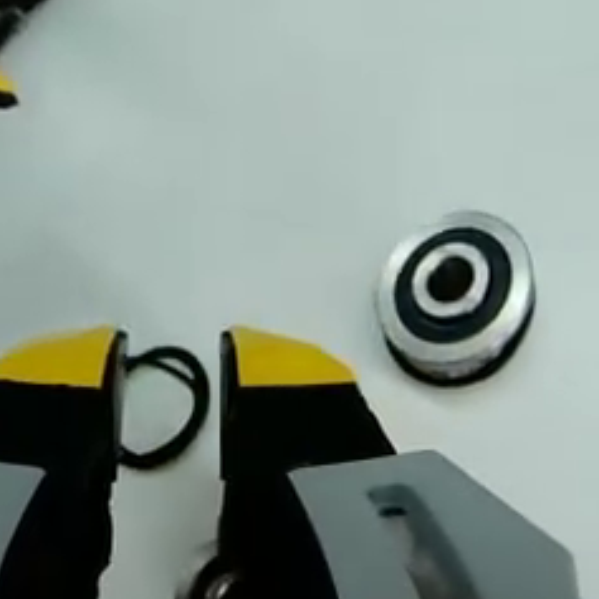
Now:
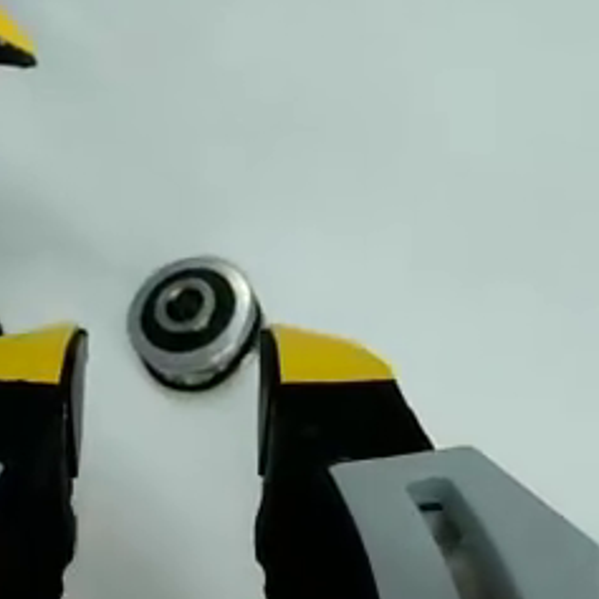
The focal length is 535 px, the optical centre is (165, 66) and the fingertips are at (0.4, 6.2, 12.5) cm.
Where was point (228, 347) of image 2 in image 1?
[506, 326]
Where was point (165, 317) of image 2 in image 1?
[427, 297]
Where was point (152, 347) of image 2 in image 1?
[411, 336]
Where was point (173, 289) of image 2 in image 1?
[430, 262]
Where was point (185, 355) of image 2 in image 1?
[454, 344]
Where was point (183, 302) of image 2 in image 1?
[448, 276]
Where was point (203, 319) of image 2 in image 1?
[477, 295]
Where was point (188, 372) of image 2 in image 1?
[449, 363]
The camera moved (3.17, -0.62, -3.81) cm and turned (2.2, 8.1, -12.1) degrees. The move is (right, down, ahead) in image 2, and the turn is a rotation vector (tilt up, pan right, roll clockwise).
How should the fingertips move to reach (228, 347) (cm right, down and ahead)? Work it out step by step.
In image 1: (506, 326)
Lens distortion: too large to triangulate
Estimated depth: about 14.0 cm
Right of the camera: about 1.9 cm
Down from the camera: about 8.2 cm
From the fingertips = (right, down, depth) - fingertips = (1.9, 8.2, 14.0) - (0.4, 6.2, 12.5) = (1.5, 2.0, 1.5) cm
Would closing now pinch that exact spot? no
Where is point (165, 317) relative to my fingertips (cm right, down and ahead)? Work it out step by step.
In image 1: (427, 297)
Lens distortion: too large to triangulate
Estimated depth: about 15.3 cm
Right of the camera: about 0.0 cm
Down from the camera: about 7.8 cm
From the fingertips = (right, down, depth) - fingertips = (0.0, 7.8, 15.3) - (0.4, 6.2, 12.5) = (-0.4, 1.6, 2.8) cm
Would closing now pinch that exact spot? no
